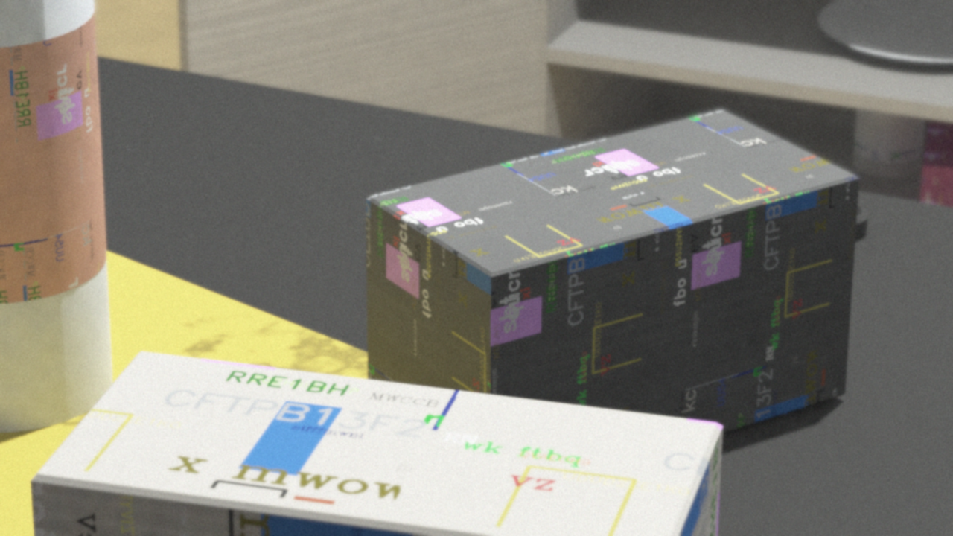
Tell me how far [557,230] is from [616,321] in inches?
1.17

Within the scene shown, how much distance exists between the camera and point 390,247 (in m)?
0.793

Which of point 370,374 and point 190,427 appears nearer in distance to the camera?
point 190,427

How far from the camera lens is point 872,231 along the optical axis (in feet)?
3.133

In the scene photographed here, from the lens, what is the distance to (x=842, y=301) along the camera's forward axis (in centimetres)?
82.7

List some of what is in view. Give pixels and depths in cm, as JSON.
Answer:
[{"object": "box", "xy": [623, 275], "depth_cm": 77.6}]

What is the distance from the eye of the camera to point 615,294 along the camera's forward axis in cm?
77.7

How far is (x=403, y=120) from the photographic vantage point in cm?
104.4

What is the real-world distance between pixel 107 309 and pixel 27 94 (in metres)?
0.081

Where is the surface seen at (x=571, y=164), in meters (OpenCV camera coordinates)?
(0.027, -0.029, 0.820)

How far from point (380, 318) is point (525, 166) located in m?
0.060

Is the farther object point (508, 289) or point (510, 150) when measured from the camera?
point (510, 150)

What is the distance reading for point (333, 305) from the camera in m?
0.900

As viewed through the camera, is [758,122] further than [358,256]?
Yes

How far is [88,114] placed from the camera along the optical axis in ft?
2.624

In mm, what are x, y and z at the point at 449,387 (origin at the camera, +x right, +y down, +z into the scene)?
(-7, 32, 782)

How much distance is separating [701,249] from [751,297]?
0.027 metres

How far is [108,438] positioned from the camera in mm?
389
